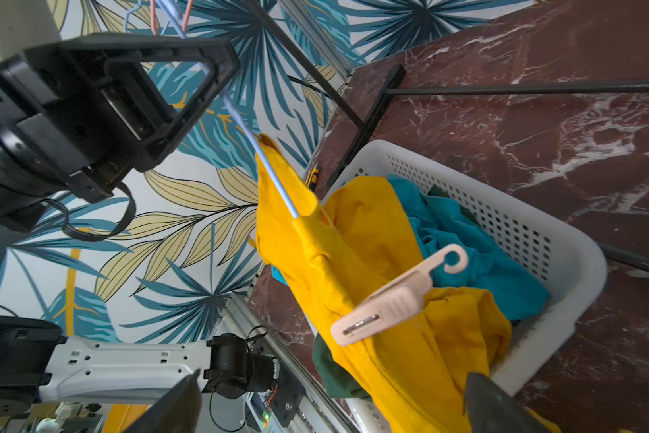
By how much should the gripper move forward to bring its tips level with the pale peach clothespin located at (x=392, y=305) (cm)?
4.5cm.

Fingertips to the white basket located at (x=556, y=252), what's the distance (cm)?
25.7cm.

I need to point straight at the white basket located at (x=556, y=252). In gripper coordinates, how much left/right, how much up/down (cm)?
20.5cm right / 3.5cm down.

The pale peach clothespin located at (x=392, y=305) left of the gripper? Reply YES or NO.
NO.

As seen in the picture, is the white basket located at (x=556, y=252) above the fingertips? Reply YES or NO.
YES.

